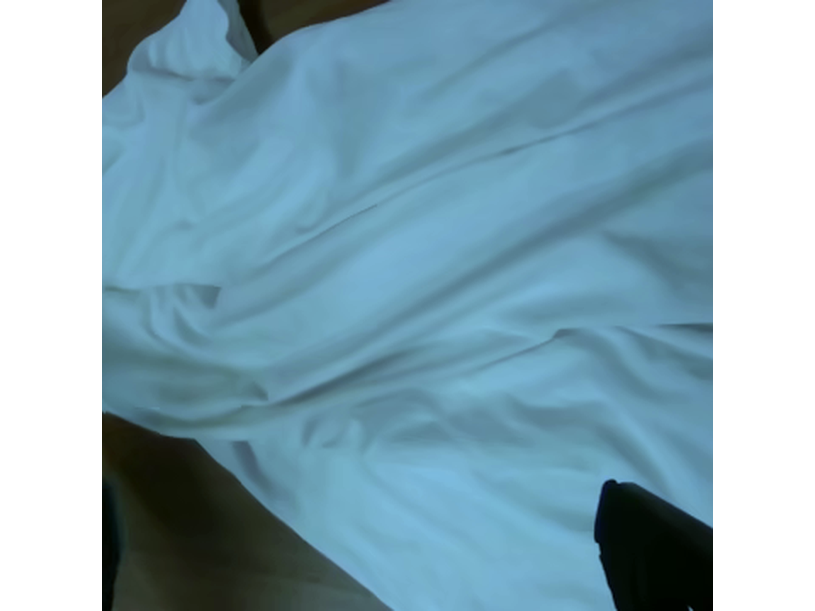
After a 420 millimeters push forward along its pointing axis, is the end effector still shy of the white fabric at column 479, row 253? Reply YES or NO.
NO
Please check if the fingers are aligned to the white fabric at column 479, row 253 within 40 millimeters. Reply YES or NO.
NO
